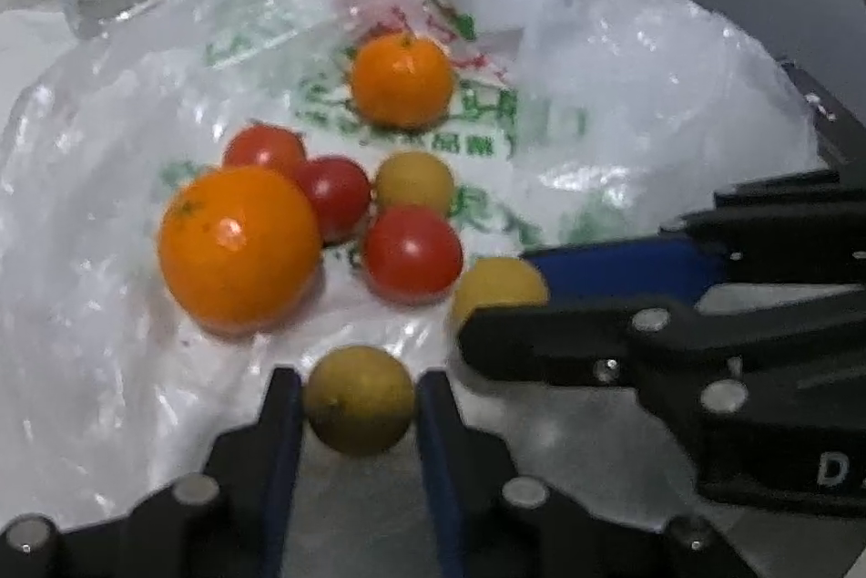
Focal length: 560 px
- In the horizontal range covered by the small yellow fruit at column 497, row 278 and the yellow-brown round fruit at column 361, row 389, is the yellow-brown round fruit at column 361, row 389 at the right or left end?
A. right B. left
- B
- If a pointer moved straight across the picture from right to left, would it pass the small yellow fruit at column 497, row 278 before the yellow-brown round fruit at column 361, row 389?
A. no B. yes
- B
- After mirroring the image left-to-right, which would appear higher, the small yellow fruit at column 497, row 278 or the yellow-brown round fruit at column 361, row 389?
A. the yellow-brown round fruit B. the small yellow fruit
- B
